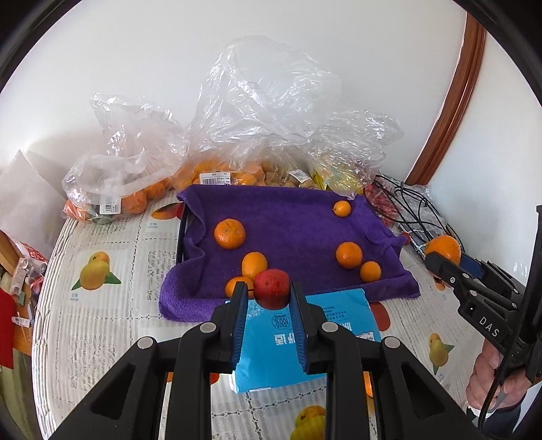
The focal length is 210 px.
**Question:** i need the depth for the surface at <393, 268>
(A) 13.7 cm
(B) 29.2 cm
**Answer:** (B) 29.2 cm

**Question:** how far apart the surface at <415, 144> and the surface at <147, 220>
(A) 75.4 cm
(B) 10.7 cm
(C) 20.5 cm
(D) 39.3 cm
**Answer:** (A) 75.4 cm

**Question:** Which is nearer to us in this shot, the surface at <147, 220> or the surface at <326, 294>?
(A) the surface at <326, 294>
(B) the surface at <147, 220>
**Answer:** (A) the surface at <326, 294>

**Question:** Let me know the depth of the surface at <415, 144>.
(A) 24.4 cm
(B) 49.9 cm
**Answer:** (B) 49.9 cm

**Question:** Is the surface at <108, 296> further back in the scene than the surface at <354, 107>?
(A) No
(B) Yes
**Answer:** (A) No

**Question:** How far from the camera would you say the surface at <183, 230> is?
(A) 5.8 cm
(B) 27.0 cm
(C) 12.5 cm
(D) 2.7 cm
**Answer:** (B) 27.0 cm

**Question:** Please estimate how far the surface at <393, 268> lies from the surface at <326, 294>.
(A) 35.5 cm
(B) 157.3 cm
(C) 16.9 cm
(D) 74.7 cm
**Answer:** (C) 16.9 cm

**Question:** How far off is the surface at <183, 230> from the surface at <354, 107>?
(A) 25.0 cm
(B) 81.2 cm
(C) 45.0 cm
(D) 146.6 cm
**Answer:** (C) 45.0 cm

